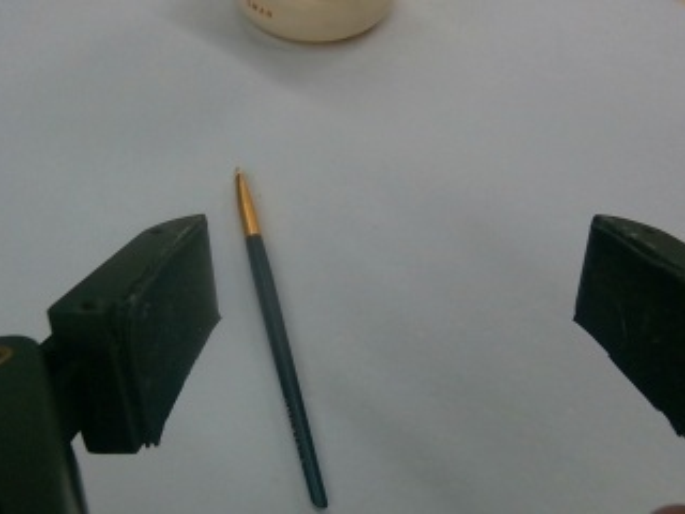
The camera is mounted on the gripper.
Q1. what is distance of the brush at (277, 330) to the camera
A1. 18.4 cm

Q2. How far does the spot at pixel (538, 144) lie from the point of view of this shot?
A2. 23.7 cm

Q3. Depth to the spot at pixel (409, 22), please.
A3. 29.1 cm

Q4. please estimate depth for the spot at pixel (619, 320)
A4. 8.6 cm

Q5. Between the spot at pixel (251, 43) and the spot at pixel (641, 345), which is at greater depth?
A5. the spot at pixel (251, 43)

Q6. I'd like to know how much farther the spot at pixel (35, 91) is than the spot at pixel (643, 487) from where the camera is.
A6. 9.8 cm

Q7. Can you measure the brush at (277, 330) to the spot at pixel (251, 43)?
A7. 18.1 cm

